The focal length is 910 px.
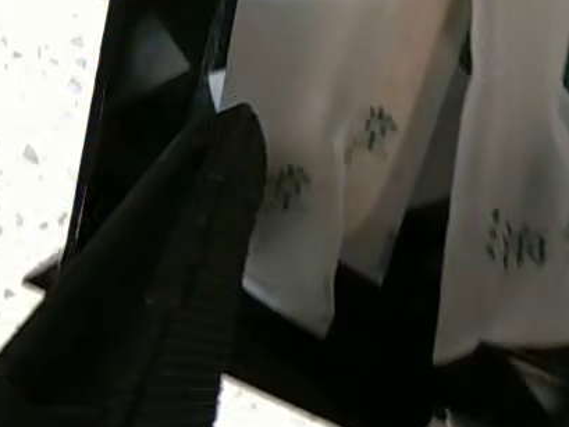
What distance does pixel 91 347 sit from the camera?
0.090 m

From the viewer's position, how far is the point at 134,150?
0.630 ft

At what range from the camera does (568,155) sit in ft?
0.509

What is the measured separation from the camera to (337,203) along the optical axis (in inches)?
7.17

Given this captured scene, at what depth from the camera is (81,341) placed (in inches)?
3.56

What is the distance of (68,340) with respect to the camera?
9.0 cm

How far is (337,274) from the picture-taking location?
18.9 centimetres

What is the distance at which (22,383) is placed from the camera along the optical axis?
8.6 centimetres

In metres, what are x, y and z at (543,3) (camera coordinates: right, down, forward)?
(0.044, -0.036, 0.146)

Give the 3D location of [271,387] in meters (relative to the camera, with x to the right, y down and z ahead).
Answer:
(-0.002, 0.034, 0.182)

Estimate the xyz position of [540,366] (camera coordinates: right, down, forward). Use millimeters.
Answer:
(51, 31, 176)

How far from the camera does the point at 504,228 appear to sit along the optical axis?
0.162 metres
